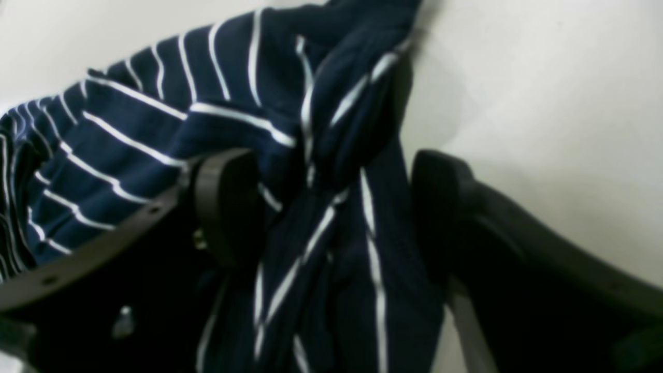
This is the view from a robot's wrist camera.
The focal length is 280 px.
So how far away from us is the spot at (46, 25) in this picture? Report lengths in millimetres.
254 mm.
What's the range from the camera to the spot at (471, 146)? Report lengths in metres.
Looks like 0.109 m.
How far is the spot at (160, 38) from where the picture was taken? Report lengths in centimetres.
Looks like 18.6 cm.
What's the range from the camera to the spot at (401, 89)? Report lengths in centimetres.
12.0 cm, roughly.
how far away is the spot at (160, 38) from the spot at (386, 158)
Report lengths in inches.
~7.1 in
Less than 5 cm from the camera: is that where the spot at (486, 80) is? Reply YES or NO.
NO
